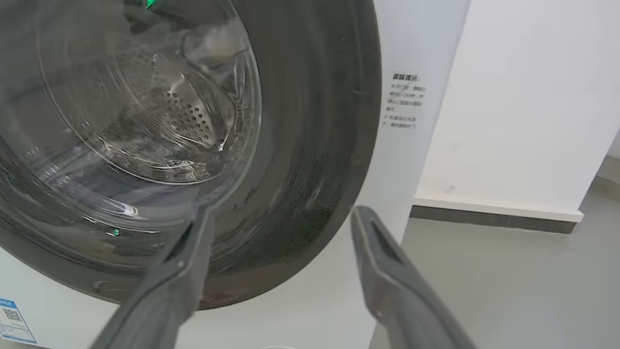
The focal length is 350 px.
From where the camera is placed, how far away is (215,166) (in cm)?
39.0

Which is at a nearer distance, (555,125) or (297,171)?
(297,171)

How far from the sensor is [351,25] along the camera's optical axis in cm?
24.9

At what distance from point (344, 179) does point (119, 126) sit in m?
0.283

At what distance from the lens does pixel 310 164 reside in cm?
30.4

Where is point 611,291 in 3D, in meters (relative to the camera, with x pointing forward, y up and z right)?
(0.797, -0.259, 0.665)

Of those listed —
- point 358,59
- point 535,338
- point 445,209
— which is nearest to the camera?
point 358,59

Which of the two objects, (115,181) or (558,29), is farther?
(558,29)

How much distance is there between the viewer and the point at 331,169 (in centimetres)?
29.8

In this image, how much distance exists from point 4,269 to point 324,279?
471mm

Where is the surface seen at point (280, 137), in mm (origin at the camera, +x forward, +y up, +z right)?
(309, 32, -27)

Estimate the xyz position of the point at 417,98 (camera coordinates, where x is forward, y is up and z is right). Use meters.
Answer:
(0.302, 0.062, 0.087)

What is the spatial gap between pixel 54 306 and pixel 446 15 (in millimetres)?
629

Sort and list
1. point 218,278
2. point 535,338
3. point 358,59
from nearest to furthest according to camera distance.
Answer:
point 358,59 → point 218,278 → point 535,338

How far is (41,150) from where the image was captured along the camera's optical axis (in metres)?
0.380

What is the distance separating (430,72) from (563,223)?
834 mm

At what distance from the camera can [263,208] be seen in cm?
33.9

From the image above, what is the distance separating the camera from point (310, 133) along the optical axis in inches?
11.62

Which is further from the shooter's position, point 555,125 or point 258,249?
point 555,125

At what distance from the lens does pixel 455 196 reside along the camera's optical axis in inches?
35.47

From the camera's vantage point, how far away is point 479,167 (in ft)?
2.829

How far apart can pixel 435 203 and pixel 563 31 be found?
0.433 meters

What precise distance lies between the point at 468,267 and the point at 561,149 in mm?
333
